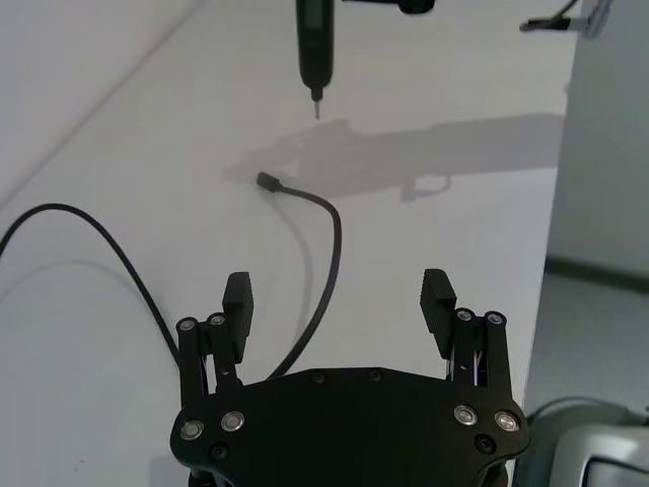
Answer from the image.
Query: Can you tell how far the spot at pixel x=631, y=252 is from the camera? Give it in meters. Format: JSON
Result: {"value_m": 1.064}
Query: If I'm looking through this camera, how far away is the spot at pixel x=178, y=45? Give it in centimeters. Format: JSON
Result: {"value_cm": 64.3}
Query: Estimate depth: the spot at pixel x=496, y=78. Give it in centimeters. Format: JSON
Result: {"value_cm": 42.0}
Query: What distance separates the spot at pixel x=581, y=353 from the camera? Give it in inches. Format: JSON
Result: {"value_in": 41.8}
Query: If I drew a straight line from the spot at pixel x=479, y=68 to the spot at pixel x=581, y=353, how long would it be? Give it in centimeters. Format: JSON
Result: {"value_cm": 94.9}
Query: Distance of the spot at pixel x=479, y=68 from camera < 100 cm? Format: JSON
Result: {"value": true}
